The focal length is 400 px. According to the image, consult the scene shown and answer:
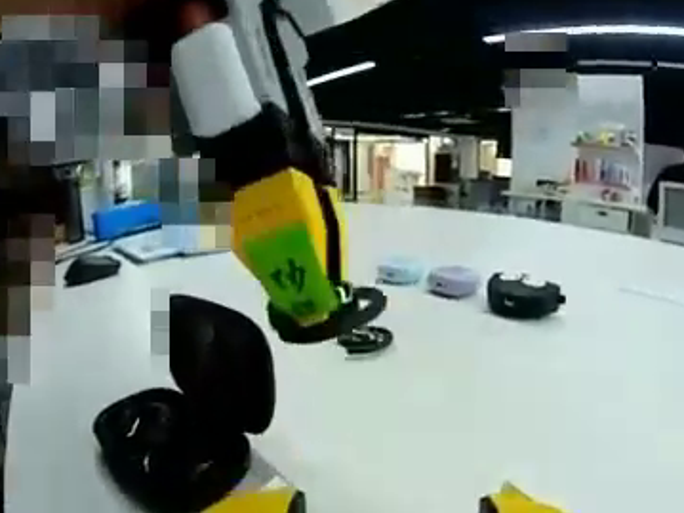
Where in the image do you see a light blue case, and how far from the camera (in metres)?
(401, 273), 0.434 metres

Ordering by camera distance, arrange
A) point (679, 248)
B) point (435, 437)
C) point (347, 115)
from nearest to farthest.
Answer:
point (435, 437) → point (679, 248) → point (347, 115)

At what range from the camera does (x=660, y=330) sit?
0.272m

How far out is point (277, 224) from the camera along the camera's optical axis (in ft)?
0.365

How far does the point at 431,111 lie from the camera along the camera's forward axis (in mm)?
5470

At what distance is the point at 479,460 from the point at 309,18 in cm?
20.8

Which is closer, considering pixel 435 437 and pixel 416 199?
pixel 435 437

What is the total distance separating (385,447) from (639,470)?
0.404 feet

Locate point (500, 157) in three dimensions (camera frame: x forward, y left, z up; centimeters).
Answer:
(540.1, -223.6, 149.0)

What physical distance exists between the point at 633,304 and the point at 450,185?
5429 mm

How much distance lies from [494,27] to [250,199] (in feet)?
15.301

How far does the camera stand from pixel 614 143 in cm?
311.0

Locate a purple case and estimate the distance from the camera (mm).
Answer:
(454, 281), 384 mm

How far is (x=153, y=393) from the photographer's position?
0.626ft

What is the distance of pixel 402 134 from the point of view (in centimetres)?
567.3

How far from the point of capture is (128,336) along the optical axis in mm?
317

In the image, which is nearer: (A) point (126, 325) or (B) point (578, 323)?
(B) point (578, 323)

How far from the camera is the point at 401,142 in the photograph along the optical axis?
18.507 ft

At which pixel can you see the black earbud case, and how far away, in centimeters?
(185,418), 16.8 centimeters

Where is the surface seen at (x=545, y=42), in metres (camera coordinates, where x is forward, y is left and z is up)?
(3.929, -2.322, 2.689)
